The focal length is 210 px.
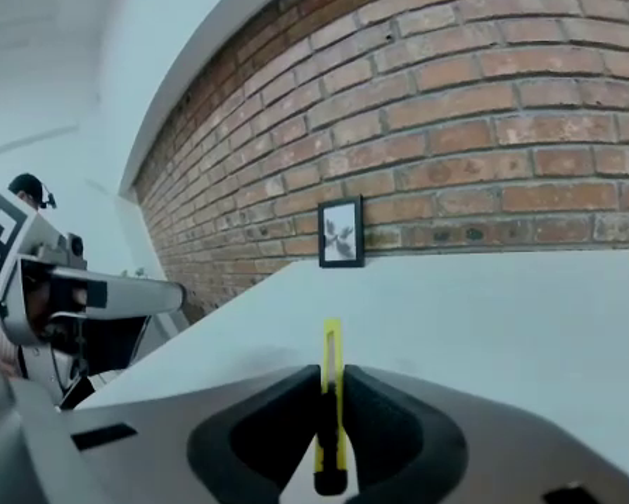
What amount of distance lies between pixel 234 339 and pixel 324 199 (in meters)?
0.355

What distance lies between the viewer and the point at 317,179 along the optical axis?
49.0cm

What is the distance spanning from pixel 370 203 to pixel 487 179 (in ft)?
0.751

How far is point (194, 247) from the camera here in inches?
40.60

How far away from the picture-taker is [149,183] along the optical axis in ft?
3.927

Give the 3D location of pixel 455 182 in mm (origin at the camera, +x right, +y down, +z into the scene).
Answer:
(247, -128, 322)

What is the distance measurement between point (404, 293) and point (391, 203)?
7.77 inches

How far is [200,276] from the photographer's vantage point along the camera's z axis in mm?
1123

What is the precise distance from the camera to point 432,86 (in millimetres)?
286

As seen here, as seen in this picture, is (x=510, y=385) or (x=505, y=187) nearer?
(x=510, y=385)

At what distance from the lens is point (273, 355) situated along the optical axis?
0.835 ft

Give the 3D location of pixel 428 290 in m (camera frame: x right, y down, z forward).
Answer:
(0.166, 0.056, 0.280)

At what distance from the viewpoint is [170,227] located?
1.164m

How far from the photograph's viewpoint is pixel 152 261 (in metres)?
1.595

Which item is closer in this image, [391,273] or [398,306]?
[398,306]

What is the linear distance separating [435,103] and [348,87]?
17.7cm

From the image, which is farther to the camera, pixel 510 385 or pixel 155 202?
pixel 155 202

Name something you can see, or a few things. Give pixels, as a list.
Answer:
- utility knife (331, 394)
